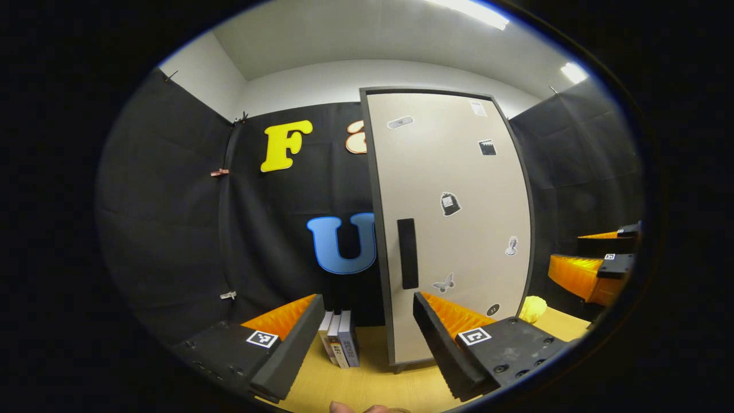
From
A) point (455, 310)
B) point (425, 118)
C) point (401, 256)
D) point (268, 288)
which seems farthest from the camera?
point (268, 288)

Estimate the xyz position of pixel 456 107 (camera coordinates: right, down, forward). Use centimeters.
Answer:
(22.2, -28.2, 34.8)

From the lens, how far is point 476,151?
1.103 feet

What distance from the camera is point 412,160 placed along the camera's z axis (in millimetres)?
344

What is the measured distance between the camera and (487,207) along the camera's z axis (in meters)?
0.326

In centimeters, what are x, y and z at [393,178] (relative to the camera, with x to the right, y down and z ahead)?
(5.2, -6.5, 34.3)

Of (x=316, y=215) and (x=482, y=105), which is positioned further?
(x=316, y=215)

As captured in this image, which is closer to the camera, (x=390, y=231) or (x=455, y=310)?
(x=455, y=310)

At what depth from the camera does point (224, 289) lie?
63.6 centimetres

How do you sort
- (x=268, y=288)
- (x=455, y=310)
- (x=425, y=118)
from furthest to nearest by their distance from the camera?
1. (x=268, y=288)
2. (x=425, y=118)
3. (x=455, y=310)

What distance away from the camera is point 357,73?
0.952 m

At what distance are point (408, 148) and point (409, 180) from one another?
7.6 cm

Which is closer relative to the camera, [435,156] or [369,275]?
[435,156]

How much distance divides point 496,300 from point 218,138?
4.614ft

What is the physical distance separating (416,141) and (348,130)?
2.115 ft

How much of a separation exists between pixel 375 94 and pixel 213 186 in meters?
0.898

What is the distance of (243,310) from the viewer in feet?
2.267

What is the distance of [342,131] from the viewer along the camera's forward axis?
875 millimetres

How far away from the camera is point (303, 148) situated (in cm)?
84.2

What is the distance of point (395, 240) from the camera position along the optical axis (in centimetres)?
33.3

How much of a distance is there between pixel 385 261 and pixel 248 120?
3.866ft

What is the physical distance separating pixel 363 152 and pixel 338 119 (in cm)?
27.5

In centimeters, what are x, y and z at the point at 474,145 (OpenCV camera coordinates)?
(24.4, -16.1, 33.8)
